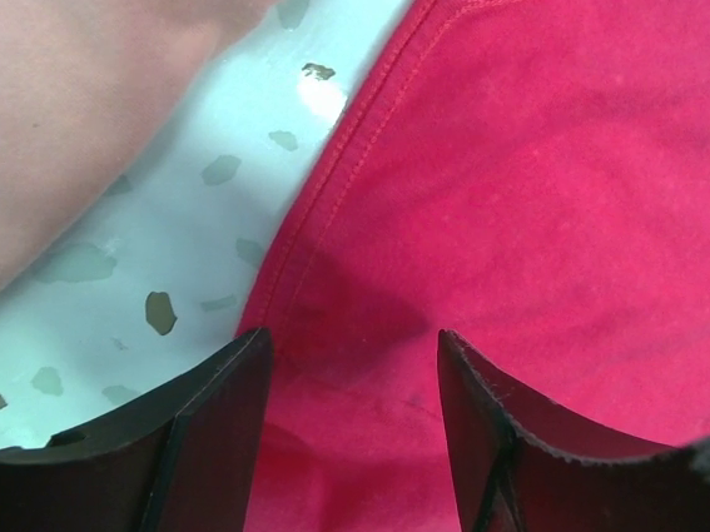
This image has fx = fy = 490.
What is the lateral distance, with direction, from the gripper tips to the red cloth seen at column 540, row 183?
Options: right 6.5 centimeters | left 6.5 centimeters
right 6.5 centimeters
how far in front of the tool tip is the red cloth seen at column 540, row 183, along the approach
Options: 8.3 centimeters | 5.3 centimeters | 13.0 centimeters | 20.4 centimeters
5.3 centimeters
